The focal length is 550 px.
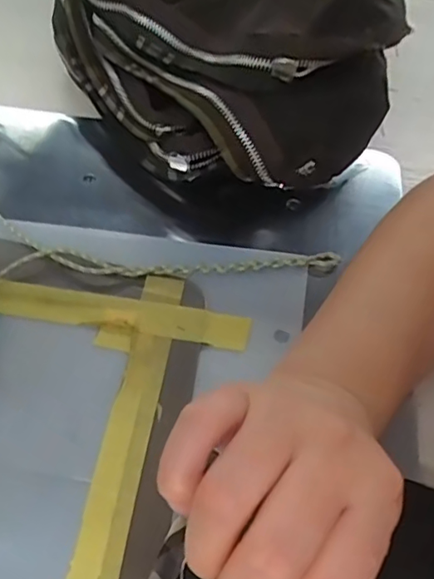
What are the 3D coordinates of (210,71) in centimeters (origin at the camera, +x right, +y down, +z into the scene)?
(-0.6, -13.8, 38.6)

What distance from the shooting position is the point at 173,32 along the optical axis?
41.6 centimetres

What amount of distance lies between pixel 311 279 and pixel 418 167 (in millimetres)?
166

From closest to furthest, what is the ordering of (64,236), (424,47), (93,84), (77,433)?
(77,433) < (64,236) < (93,84) < (424,47)

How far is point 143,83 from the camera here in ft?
1.309

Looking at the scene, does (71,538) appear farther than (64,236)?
No

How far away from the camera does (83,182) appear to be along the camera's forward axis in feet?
1.360

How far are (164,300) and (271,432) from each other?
7.48 inches

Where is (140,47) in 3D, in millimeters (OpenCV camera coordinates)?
(-56, -169, 421)

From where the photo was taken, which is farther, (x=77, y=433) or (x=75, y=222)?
(x=75, y=222)

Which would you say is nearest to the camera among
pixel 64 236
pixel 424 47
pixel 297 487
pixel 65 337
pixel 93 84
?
pixel 297 487

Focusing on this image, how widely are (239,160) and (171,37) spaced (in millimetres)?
112

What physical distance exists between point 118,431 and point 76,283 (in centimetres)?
10.8

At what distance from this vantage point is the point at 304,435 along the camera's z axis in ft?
0.551

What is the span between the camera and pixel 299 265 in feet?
1.217

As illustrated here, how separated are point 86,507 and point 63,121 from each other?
11.73 inches

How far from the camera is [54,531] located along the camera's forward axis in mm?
253

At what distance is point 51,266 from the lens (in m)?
0.353

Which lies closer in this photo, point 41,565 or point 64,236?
point 41,565

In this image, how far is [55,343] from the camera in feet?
1.049

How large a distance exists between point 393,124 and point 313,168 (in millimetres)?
126

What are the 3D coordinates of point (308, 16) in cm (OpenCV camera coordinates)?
(5.9, -17.9, 40.9)

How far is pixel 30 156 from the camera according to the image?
414 millimetres
